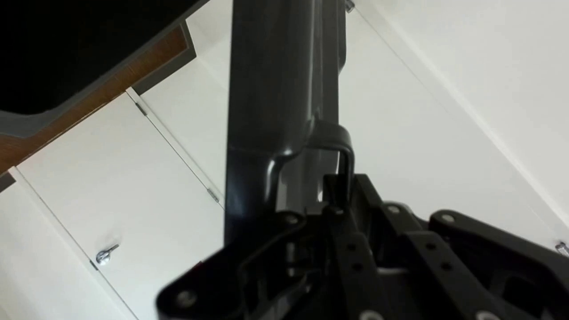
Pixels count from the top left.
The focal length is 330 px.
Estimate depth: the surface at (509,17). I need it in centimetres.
51
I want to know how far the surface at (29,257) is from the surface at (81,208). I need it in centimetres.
43
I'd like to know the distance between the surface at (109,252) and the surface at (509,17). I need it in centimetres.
239
